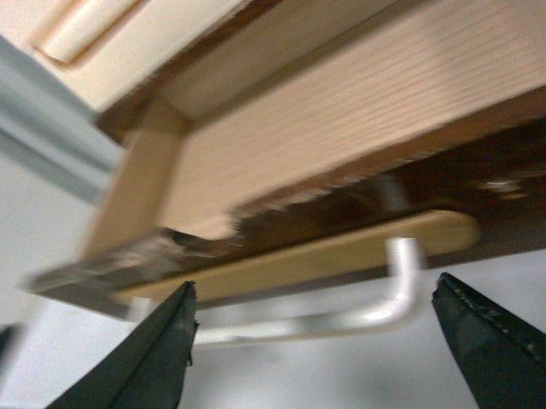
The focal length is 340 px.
To bring the fingertips to the handle seen at <397, 304>, the gripper must move three centimetres right, one centimetre down and zero centimetres forward.
